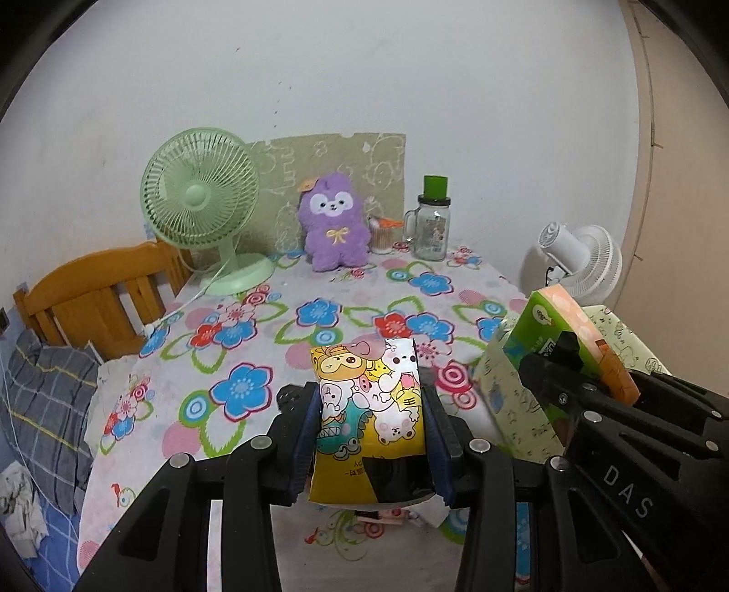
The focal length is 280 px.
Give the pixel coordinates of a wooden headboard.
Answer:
(95,296)

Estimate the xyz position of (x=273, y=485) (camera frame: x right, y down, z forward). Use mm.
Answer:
(-25, 45, 63)

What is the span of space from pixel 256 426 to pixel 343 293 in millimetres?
283

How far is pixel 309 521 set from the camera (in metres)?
0.189

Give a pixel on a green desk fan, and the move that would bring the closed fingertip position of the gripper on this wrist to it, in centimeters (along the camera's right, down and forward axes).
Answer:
[200, 213], offset (-26.8, -20.2, 23.9)

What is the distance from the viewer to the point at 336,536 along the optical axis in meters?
0.179

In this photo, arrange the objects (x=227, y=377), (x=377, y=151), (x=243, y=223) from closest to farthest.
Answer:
(x=227, y=377), (x=243, y=223), (x=377, y=151)

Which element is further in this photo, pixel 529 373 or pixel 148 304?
pixel 148 304

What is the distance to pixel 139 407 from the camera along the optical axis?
0.268m

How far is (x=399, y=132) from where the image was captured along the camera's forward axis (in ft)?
1.809

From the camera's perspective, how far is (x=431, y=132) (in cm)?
56.1

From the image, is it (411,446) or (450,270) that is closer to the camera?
(411,446)

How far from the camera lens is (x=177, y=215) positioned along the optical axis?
355 mm

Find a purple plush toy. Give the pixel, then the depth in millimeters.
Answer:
(335, 223), 536 millimeters

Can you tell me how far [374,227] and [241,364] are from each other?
0.412 meters

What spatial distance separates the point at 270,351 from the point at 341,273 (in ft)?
0.815

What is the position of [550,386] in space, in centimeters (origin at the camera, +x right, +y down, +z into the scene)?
(7.7, 2.8, 9.7)

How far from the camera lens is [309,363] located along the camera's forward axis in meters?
0.350

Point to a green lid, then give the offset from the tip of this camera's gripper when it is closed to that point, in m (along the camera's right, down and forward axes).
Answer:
(436, 187), offset (0.140, -0.301, 0.386)

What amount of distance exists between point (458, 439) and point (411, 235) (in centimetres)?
59.1

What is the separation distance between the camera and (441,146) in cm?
58.6
